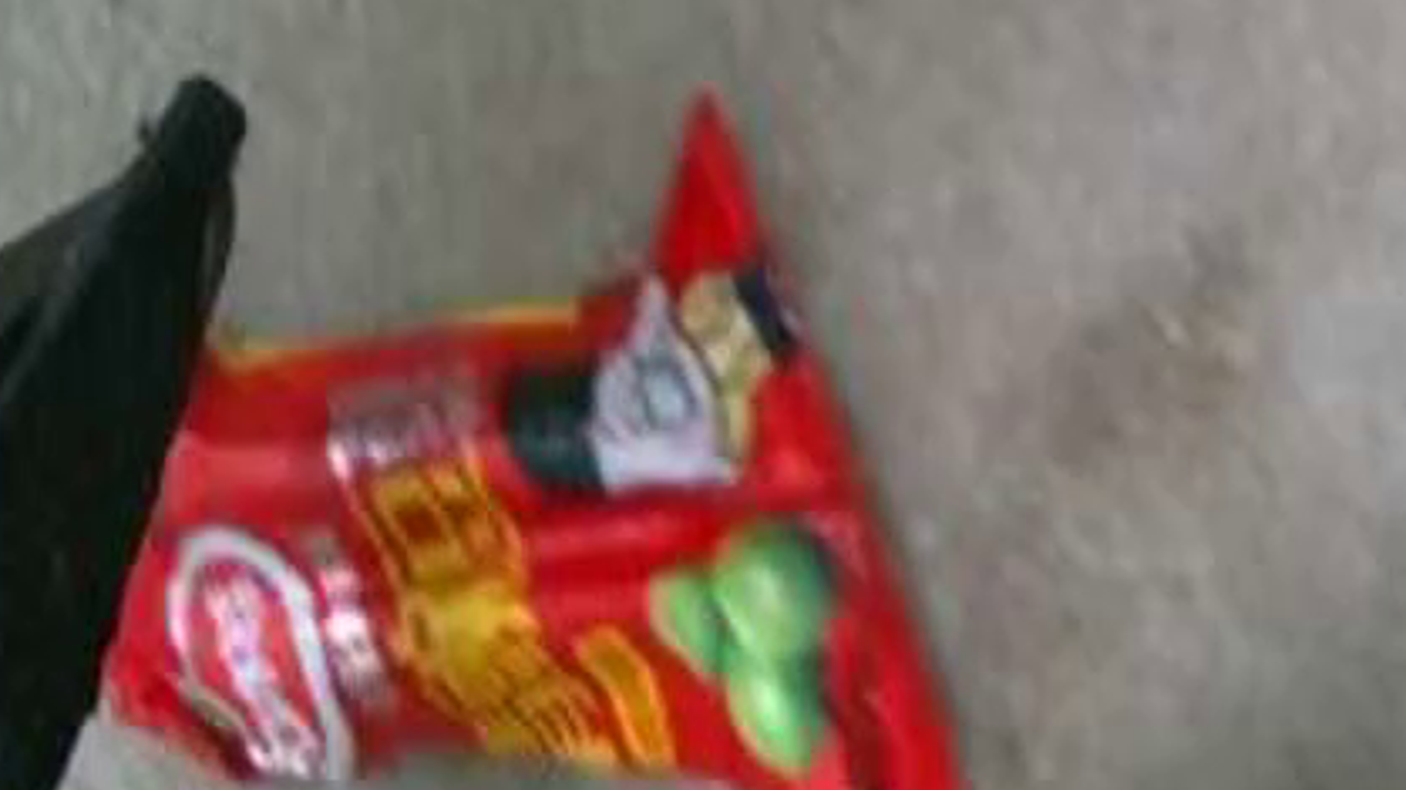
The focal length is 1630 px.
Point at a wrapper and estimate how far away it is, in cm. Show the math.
Position in the image: (543, 583)
Edges: (164, 737), (861, 469)
Apparent size = sqrt((861 - 164)^2 + (737 - 469)^2) = 747 px
Real size ≈ 7.1 cm
Distance = focal length * real size / apparent size = 1630 * 7.1 / 747 = 15.5 cm
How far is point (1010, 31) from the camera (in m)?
0.17
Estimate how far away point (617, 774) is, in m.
0.16
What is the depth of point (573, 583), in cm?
14.8
